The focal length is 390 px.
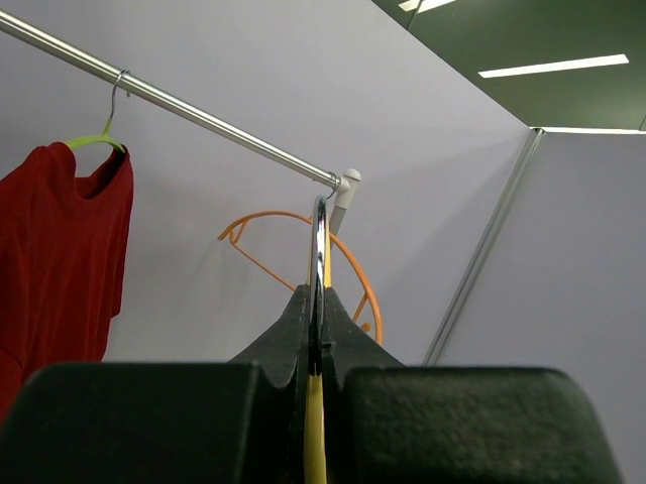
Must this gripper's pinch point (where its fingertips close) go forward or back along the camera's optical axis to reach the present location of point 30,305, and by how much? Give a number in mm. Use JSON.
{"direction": "forward", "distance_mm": 216}

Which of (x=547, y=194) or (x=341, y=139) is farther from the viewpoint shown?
(x=547, y=194)

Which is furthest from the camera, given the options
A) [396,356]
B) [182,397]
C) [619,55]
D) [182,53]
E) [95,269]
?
[619,55]

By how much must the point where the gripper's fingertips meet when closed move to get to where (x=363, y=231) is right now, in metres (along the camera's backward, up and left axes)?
(-0.801, 0.054, -0.097)

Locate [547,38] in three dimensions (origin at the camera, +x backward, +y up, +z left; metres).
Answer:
(-2.073, 1.104, -1.189)

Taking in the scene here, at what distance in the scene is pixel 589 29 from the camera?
1946mm

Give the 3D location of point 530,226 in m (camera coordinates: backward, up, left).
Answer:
(-1.061, 0.052, -0.559)

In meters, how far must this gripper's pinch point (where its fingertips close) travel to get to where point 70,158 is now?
0.336

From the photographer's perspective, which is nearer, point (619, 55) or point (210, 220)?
point (210, 220)

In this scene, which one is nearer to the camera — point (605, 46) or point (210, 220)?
point (210, 220)

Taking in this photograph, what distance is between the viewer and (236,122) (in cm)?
74.8

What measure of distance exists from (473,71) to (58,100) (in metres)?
2.413

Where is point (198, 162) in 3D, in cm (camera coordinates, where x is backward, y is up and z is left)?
(-73.5, 15.5, 23.6)

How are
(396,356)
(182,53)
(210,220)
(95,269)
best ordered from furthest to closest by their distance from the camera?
1. (396,356)
2. (210,220)
3. (182,53)
4. (95,269)

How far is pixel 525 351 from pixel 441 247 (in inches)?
13.06

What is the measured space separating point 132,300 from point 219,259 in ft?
0.593

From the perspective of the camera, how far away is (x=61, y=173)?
0.356 metres

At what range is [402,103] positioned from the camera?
0.897 meters

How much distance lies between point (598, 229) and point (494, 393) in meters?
1.093

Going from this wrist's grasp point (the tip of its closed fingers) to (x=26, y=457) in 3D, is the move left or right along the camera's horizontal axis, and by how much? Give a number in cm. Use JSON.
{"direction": "left", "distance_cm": 2.0}

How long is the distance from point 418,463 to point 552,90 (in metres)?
2.744

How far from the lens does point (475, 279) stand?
3.747 feet

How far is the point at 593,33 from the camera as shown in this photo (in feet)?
6.415

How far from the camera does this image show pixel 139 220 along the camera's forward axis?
0.718 meters

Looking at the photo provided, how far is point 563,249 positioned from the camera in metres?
0.971

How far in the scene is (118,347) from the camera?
766mm

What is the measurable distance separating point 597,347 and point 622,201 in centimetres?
34.1
